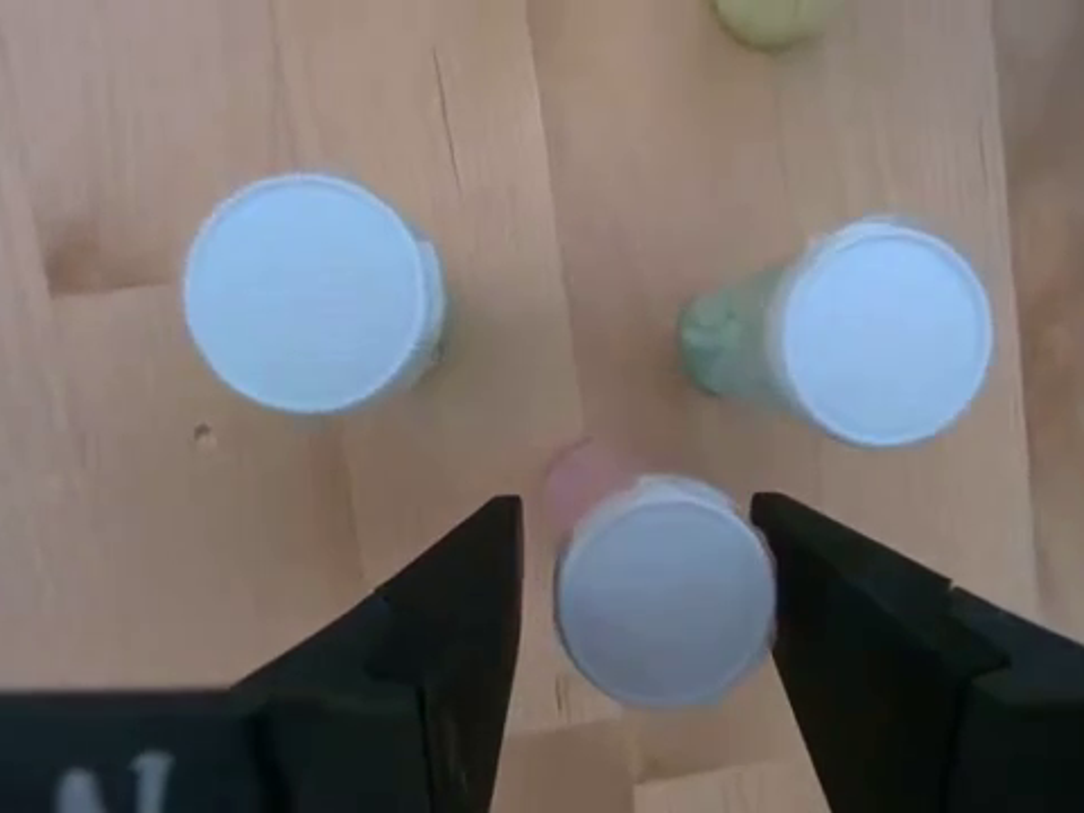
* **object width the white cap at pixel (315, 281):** 0.026 meters
